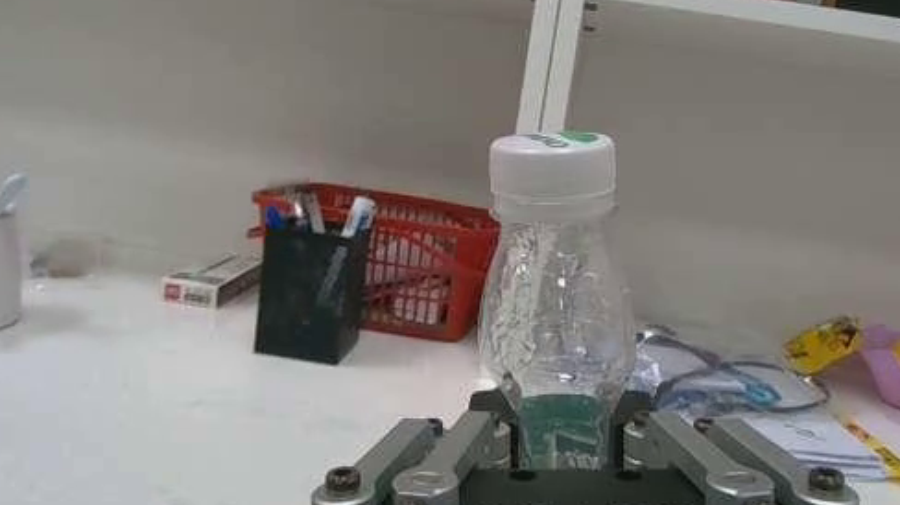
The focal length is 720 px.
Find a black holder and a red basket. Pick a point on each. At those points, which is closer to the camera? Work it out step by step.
Black holder: at (312, 271), depth: about 58.4 cm
Red basket: at (430, 249), depth: about 66.0 cm
Comparison: 58.4 < 66.0
Answer: black holder
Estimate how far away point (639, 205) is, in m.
0.825
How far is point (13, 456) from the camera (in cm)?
39.9
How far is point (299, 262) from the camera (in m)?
0.584
